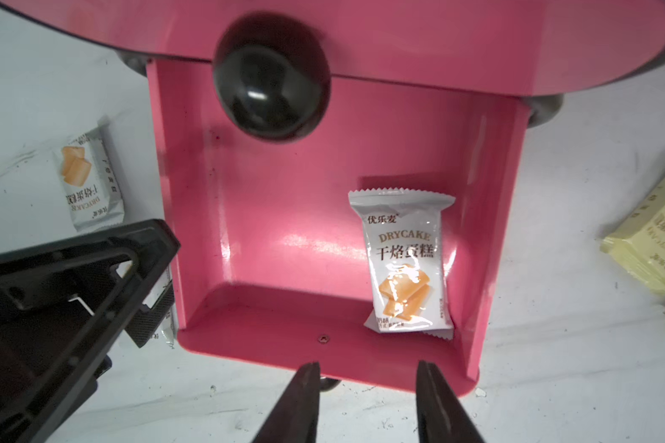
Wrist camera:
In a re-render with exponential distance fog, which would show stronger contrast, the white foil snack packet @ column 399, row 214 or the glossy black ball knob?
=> The glossy black ball knob
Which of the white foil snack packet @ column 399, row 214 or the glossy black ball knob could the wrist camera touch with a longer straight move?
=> The white foil snack packet
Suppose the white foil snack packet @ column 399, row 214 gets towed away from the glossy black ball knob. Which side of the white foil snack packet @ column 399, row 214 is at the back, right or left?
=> Left
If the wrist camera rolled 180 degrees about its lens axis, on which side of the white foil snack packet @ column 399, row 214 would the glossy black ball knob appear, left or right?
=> Right
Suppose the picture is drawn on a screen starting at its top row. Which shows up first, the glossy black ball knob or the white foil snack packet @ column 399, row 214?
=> The glossy black ball knob
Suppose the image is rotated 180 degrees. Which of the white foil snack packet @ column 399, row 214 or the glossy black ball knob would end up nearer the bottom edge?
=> The glossy black ball knob
